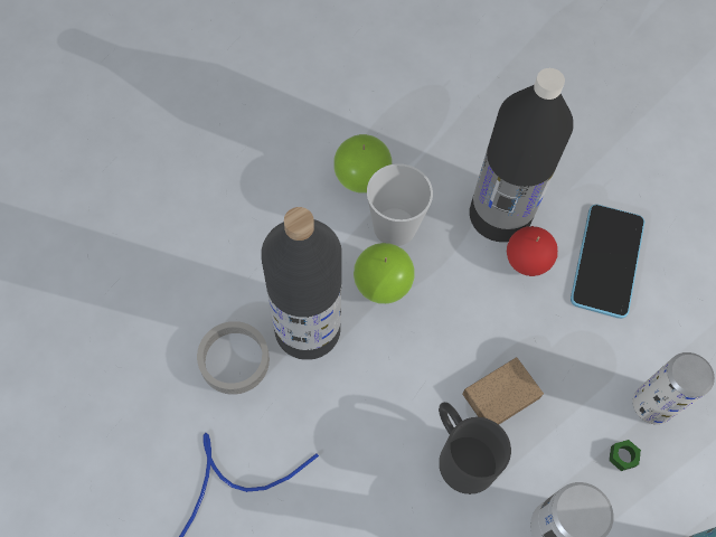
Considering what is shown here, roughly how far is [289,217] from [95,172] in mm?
492

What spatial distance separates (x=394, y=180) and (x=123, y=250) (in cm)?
38.5

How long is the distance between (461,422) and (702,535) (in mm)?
284

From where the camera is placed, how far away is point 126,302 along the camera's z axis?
1156mm

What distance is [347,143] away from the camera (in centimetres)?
118.7

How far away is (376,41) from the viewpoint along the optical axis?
1.34 metres

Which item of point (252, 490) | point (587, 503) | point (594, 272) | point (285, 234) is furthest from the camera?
point (594, 272)

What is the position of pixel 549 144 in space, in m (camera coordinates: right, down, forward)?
(0.218, -0.140, 0.991)

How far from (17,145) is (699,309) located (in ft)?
3.24

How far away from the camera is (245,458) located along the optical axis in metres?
1.07

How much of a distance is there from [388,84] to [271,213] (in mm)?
279

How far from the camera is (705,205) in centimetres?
123.9

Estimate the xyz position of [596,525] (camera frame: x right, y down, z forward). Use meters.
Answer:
(0.255, 0.275, 0.934)

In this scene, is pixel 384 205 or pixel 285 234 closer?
pixel 285 234

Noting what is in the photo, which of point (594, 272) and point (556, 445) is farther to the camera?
point (594, 272)

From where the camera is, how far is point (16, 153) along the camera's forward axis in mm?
1247

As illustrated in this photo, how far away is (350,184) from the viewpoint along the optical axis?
3.898 ft

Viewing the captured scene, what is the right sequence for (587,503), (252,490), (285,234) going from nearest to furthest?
(285,234), (587,503), (252,490)

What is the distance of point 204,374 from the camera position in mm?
1093

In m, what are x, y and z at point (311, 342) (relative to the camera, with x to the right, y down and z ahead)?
(-0.058, 0.092, 1.070)

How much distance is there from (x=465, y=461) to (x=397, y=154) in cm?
45.1

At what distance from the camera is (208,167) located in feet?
4.09
